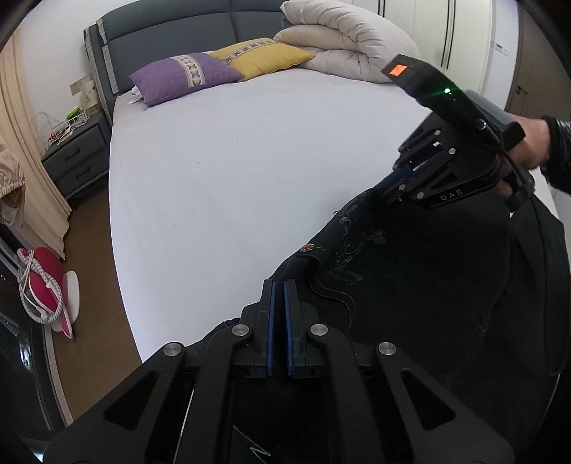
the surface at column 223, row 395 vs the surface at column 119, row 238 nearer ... The surface at column 223, row 395.
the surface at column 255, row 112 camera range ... 47 centimeters.
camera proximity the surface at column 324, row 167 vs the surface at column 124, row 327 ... The surface at column 324, row 167.
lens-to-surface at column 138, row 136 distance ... 43 centimeters.
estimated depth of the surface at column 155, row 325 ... 17 centimeters.
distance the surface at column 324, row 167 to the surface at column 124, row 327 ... 86 centimeters.
